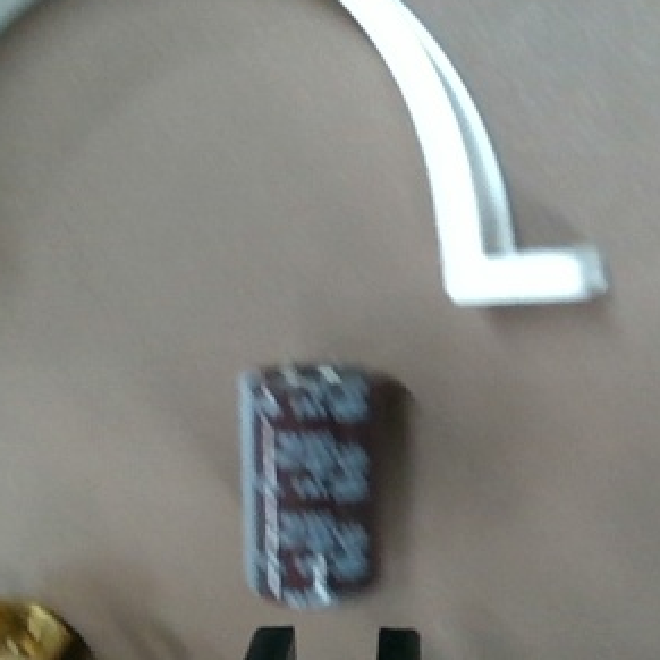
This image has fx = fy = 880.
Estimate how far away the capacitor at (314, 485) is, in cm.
18.5
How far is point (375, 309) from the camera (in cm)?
19.5
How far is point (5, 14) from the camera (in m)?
0.207
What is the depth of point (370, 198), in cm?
19.1
